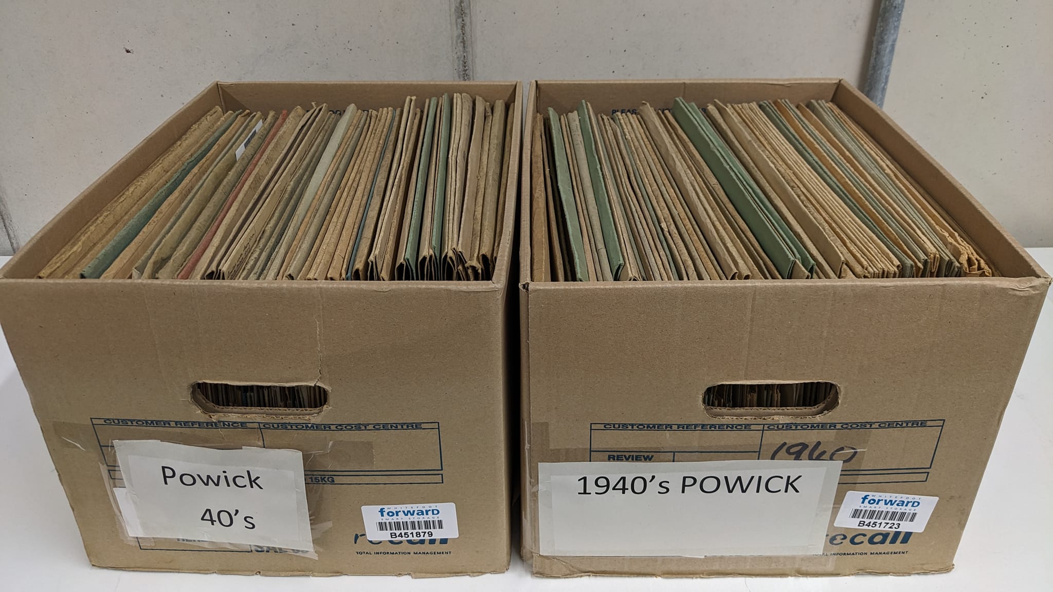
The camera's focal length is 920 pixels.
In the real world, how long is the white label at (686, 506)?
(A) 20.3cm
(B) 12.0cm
(A)
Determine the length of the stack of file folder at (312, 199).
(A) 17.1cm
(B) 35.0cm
(B)
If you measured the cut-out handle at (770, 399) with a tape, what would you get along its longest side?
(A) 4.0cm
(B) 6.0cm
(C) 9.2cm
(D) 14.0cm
(C)
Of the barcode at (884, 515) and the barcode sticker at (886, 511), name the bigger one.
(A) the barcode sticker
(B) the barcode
(A)
